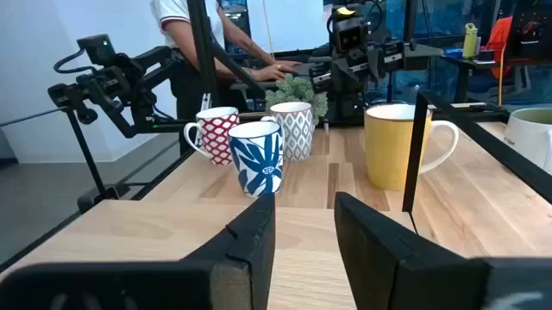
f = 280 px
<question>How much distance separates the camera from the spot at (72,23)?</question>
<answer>~2.32 metres</answer>
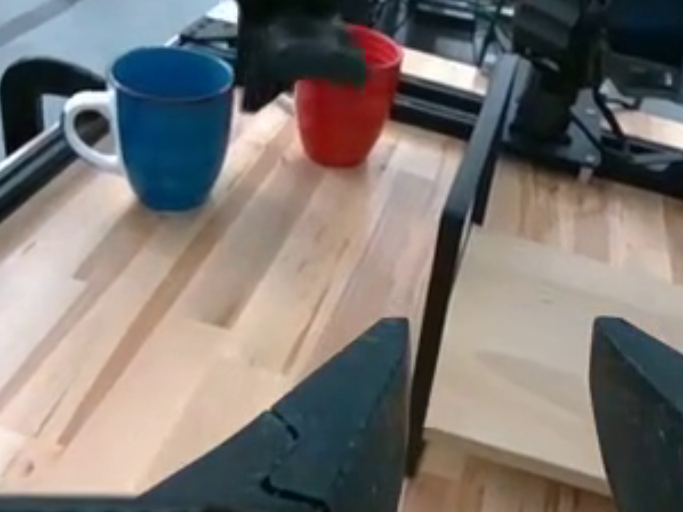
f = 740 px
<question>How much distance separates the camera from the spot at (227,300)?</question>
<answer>~0.52 metres</answer>
